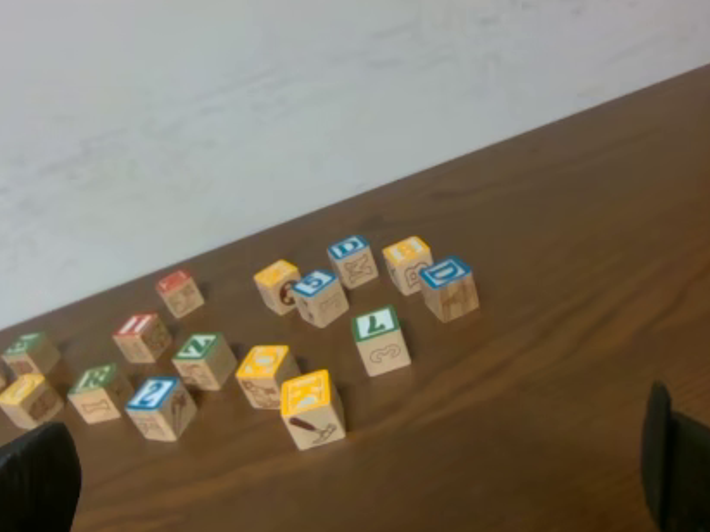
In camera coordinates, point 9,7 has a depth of 49 cm.
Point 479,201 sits 53 cm from the camera.
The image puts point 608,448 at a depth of 27 cm.
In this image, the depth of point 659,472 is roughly 9 cm.
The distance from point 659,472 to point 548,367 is 25 cm.
